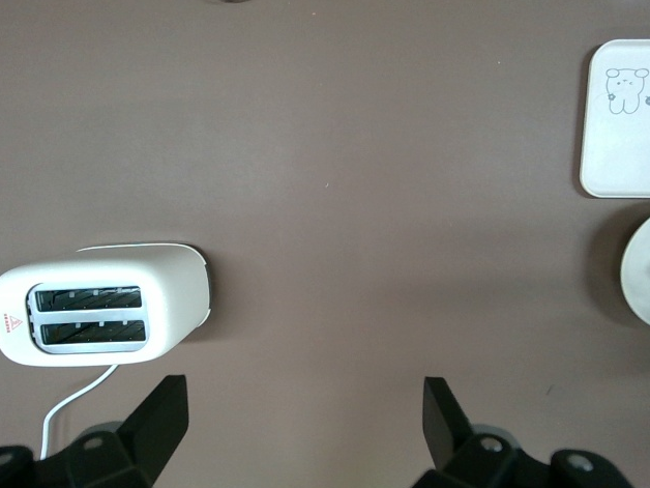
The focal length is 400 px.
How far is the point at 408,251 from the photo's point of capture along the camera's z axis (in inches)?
24.23

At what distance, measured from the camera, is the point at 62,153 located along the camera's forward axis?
61.7cm

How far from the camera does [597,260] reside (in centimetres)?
60.8

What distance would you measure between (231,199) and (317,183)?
13.3 cm

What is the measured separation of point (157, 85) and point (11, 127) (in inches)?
9.28

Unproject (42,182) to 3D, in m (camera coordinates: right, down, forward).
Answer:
(-0.437, -0.095, 0.623)

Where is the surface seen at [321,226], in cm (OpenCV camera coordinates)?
(-0.5, -2.7, 61.6)

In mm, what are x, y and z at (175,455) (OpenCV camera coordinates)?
(-251, 355, 668)

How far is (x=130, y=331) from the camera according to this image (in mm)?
512

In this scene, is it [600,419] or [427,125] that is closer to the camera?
[427,125]

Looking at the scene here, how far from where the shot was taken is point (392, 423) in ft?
2.125

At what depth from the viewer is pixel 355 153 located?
602 millimetres

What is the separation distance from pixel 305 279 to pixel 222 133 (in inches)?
10.03

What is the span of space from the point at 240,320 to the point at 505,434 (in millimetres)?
470

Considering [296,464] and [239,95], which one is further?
[296,464]

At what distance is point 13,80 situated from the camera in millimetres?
607

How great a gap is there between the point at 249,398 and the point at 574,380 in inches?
20.67

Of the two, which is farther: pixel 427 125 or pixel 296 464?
pixel 296 464

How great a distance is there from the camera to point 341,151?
602mm

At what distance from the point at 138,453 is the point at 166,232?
0.551 m

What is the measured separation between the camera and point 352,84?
1.938ft
